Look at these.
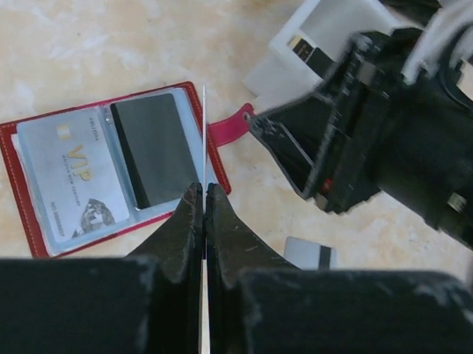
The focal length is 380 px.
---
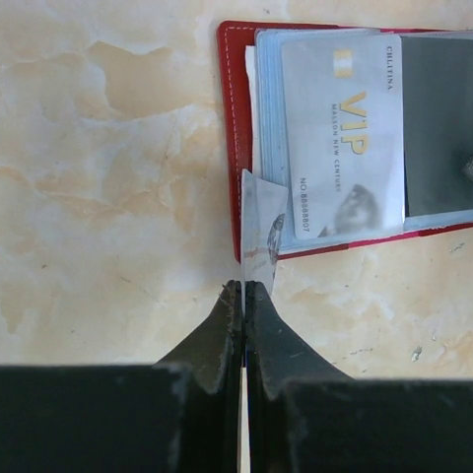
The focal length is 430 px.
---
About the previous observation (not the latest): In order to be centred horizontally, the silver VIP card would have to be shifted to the right.
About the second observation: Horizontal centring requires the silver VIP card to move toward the left.
